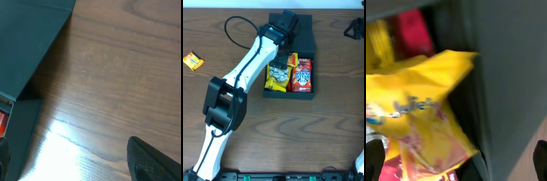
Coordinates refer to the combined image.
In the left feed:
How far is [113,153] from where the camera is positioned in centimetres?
26.8

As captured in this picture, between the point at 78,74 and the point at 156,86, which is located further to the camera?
the point at 78,74

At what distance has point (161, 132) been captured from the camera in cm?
25.3

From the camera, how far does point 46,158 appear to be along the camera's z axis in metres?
0.29

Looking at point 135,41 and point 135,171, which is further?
point 135,41

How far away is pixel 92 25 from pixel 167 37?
11.4 cm

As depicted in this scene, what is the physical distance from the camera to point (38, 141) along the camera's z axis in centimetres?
29.8

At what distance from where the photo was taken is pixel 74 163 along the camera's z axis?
28.2cm

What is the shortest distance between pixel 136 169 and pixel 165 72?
197 millimetres

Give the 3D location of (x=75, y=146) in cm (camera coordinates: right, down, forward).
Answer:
(-2.7, 9.7, 28.2)

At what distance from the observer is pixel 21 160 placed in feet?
0.97

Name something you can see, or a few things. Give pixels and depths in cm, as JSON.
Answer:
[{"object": "container", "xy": [11, 45], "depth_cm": 25.6}]

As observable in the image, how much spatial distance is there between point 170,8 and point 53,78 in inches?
8.11

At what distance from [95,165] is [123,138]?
65 millimetres

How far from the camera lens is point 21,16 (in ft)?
0.93

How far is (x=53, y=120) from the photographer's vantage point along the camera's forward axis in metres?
0.29

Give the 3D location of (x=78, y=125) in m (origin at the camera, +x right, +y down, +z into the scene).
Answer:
(-0.021, 0.059, 0.280)
